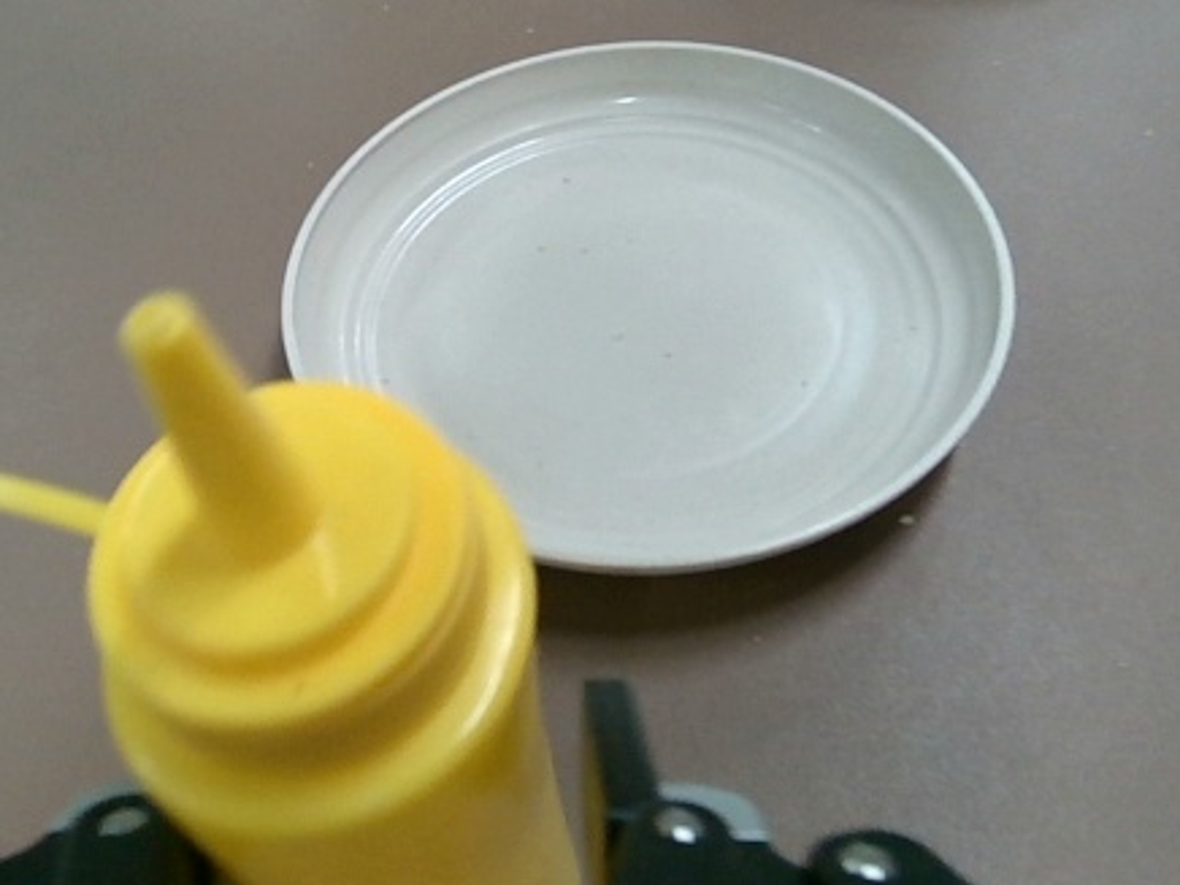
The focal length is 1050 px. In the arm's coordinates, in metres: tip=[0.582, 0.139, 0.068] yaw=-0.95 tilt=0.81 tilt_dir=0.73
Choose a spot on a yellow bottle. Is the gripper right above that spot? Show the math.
Yellow bottle: pixel (315, 577)
Spot straight below the gripper: (435, 734)
Gap right in the image ≈ 0.001 m
Gap up in the image ≈ -0.011 m, ignoring height (the point only appears above the landing spot because of the viewpoint)
Image right, in the arm's axes = (cos(yaw), sin(yaw)) = (cos(-0.95), sin(-0.95)) = (0.582, -0.813)
Image up, in the arm's axes = (-sin(yaw), cos(yaw)) = (0.813, 0.582)
Move = gap right × image right + gap up × image up = 0.001 × (0.582, -0.813) + (-0.011) × (0.813, 0.582) = (-0.008, -0.007) m
New position = tip + move = (0.582, 0.139) + (-0.008, -0.007) = (0.574, 0.132) m
Length of the move = √((-0.008)² + (-0.007)²) = 0.011 m
Lined up (within 0.02 m)? 0.011 < 0.02, so yes
